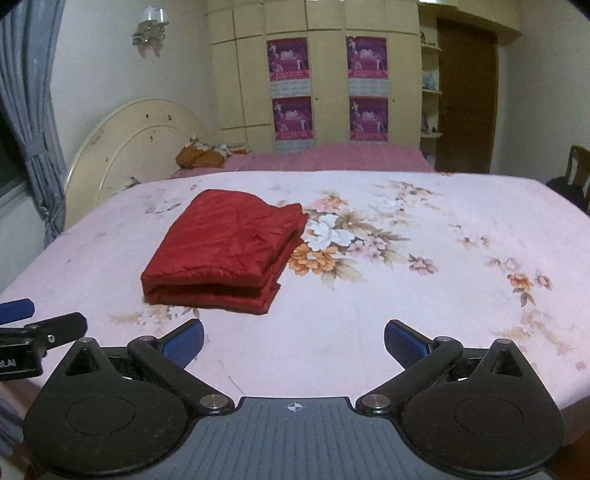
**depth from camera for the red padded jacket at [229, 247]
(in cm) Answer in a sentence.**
It's 39.8 cm away.

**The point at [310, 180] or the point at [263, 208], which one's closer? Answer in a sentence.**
The point at [263, 208] is in front.

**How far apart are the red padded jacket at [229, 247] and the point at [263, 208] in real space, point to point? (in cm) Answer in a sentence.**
I'd say 15.3 cm.

